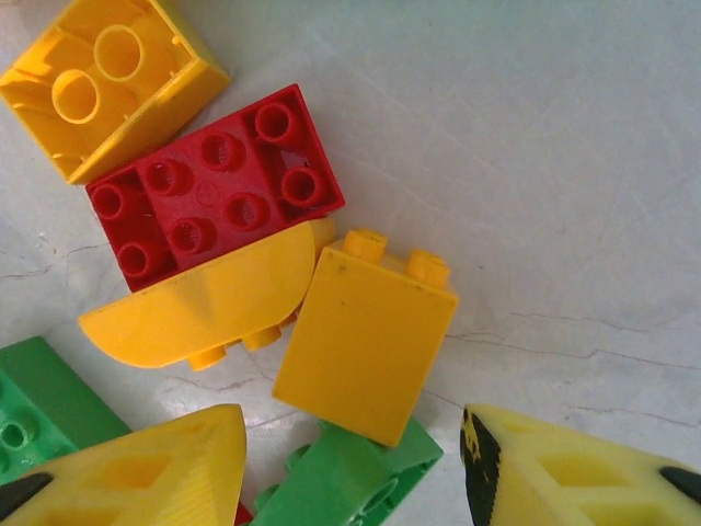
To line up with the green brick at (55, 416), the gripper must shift left.
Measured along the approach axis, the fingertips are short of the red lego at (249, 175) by 1.5 inches.
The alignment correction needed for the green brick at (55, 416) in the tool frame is 3.5 inches left and 1.0 inches down.
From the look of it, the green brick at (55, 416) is 5.0 inches from the camera.
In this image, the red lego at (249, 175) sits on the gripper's left.
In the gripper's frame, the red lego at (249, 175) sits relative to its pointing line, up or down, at 1.8 inches up.
